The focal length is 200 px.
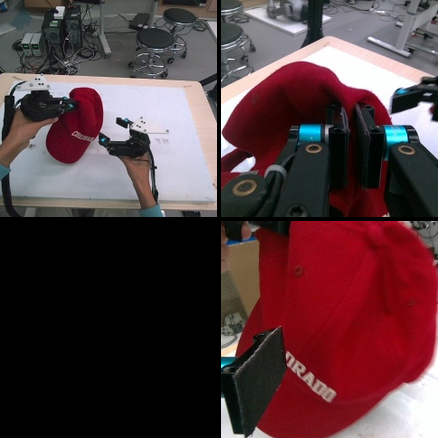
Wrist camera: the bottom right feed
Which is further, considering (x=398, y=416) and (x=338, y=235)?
(x=398, y=416)

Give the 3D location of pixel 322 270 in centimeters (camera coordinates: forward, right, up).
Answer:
(13.5, -0.4, 4.0)

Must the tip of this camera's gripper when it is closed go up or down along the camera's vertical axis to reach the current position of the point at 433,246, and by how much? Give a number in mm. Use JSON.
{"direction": "up", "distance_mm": 1323}

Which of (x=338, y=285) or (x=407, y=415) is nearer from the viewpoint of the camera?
(x=338, y=285)

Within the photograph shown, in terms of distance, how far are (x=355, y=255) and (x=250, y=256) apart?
183.5 cm

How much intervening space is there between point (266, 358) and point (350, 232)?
99 mm

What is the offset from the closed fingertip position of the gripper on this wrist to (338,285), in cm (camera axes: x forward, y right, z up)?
(2.4, -1.1, 3.7)

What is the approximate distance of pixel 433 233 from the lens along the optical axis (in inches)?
115.85

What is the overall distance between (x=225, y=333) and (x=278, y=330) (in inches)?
92.45

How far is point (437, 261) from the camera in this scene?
2.734 meters

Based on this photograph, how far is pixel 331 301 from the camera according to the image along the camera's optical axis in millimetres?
136

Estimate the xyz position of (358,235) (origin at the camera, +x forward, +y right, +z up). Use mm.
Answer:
(131, 19, 64)

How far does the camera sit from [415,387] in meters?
0.261

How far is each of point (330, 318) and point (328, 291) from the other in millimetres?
19

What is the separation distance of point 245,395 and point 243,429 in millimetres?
11

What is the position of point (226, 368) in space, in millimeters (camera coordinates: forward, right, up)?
(64, -32, -12)

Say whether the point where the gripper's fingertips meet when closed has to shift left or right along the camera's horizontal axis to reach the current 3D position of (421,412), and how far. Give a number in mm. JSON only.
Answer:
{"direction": "right", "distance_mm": 93}

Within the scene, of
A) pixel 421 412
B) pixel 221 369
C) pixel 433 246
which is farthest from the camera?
pixel 433 246

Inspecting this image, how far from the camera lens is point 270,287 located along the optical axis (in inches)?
6.47

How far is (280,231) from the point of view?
0.148 meters

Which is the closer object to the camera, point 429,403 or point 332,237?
point 332,237

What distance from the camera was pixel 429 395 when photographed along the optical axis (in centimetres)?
24.4

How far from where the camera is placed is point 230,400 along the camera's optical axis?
6.4 centimetres

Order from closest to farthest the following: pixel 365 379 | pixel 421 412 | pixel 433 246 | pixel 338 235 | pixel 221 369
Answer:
pixel 221 369, pixel 338 235, pixel 365 379, pixel 421 412, pixel 433 246

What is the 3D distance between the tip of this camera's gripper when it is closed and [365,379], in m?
0.054

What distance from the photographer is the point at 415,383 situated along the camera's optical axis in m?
0.268

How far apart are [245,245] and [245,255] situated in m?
0.081
